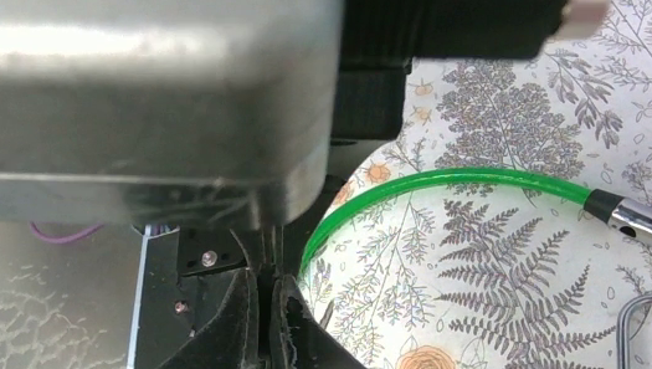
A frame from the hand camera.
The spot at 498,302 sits 38 centimetres from the camera.
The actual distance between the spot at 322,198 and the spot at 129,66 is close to 11 centimetres.
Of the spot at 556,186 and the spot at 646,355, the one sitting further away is the spot at 556,186.
